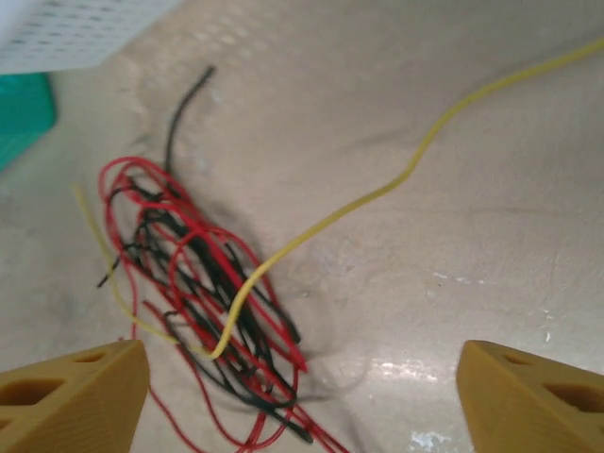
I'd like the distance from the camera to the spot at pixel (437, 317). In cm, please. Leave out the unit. 17.6
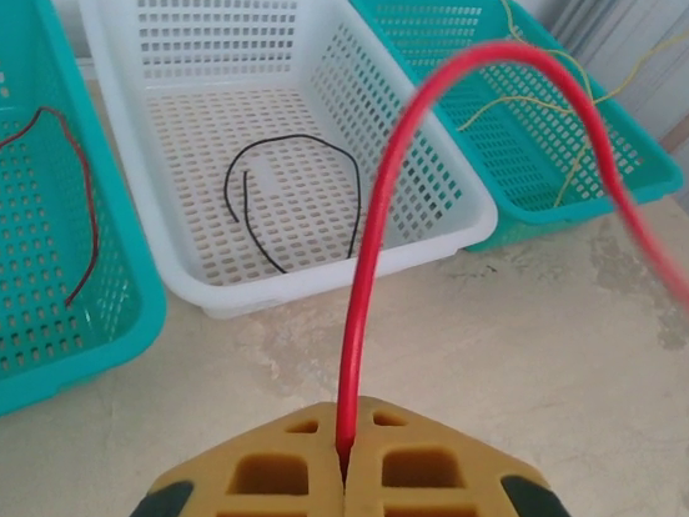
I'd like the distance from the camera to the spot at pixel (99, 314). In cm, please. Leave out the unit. 34.5
